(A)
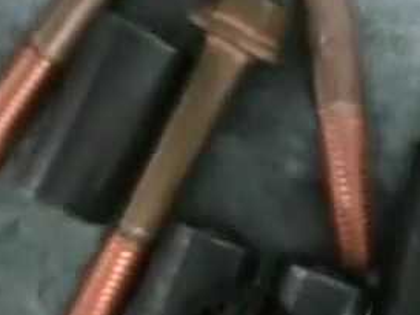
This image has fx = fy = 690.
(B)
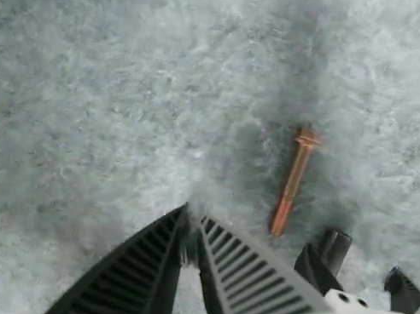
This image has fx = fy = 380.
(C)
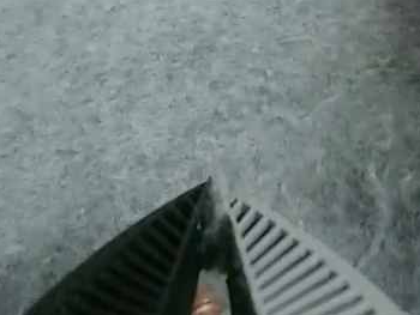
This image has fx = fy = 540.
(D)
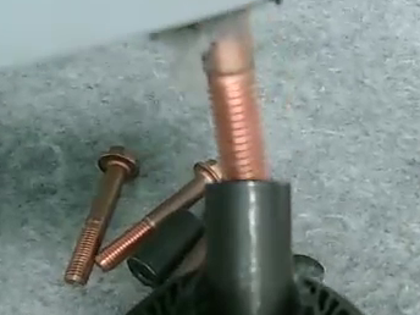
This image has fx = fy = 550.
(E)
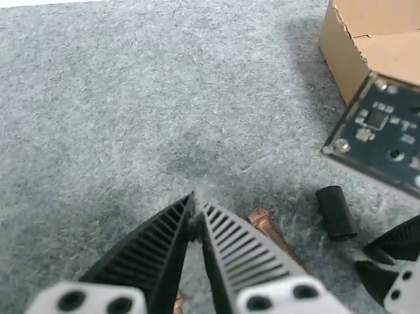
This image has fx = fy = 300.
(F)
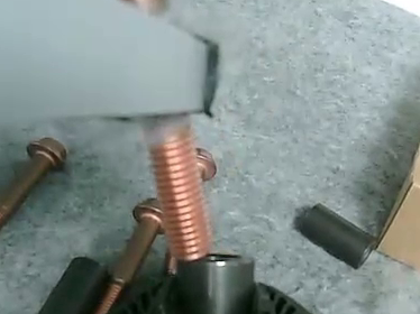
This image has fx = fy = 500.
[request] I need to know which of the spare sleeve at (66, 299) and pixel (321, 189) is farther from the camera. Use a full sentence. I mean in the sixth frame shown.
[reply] From the camera's viewpoint, the farther of the spare sleeve at (66, 299) and pixel (321, 189) is pixel (321, 189).
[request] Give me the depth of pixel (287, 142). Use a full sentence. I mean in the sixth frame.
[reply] The distance from the camera to pixel (287, 142) is 0.30 m.
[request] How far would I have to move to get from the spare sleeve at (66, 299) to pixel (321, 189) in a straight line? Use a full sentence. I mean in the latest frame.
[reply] The actual distance between the spare sleeve at (66, 299) and pixel (321, 189) is close to 0.15 m.
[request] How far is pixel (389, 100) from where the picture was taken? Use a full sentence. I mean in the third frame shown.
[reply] The range from the camera to pixel (389, 100) is 0.26 m.
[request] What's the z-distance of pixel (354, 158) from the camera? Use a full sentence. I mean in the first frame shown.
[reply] From where the picture was taken, pixel (354, 158) is about 0.12 m away.
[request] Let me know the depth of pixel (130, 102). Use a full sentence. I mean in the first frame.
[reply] The depth of pixel (130, 102) is 0.12 m.
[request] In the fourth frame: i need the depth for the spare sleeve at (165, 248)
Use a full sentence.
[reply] The spare sleeve at (165, 248) sits 0.24 m from the camera.
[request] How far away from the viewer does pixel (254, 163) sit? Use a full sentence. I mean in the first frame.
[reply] The camera is separated from pixel (254, 163) by 0.13 m.
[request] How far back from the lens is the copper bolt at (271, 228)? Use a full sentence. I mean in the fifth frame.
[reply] The camera sees the copper bolt at (271, 228) at a depth of 0.20 m.
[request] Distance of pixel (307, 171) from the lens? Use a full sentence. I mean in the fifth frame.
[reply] The distance from the camera to pixel (307, 171) is 0.23 m.
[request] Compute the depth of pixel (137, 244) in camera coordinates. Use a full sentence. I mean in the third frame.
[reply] Looking through the camera, pixel (137, 244) is about 0.11 m away.
